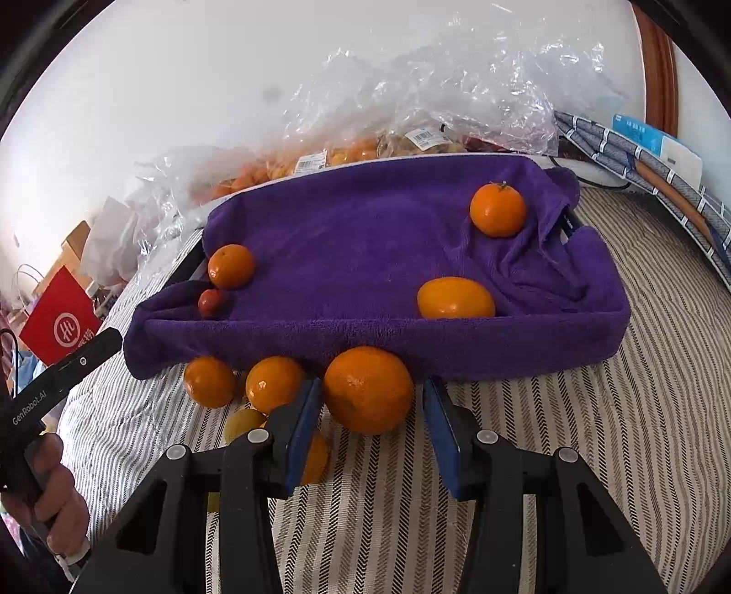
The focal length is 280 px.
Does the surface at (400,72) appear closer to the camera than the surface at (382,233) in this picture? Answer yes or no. No.
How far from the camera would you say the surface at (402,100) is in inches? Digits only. 11.8
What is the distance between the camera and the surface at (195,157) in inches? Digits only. 11.9
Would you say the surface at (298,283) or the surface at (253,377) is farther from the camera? surface at (298,283)
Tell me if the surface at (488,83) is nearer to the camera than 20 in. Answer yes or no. Yes.
